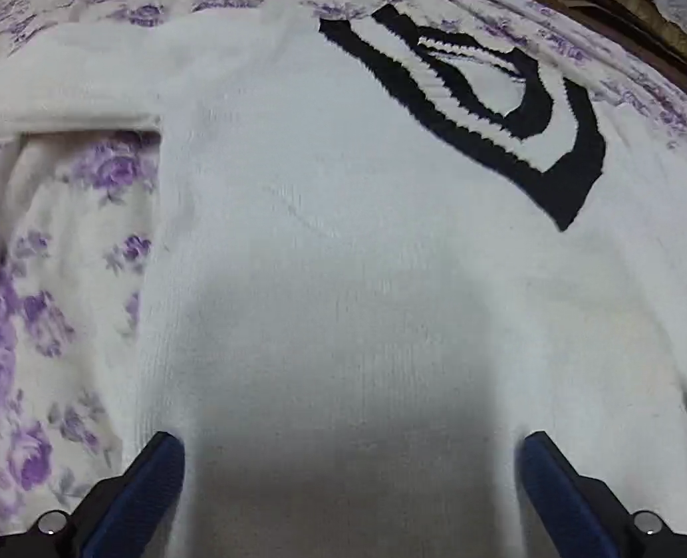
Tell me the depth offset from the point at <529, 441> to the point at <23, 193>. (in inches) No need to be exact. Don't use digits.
one inch
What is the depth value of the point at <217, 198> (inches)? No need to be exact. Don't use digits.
six inches
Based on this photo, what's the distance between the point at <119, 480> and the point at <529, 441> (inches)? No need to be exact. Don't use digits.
four inches
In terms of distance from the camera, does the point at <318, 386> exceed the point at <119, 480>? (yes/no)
yes
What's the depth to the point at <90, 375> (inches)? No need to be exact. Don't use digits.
four inches
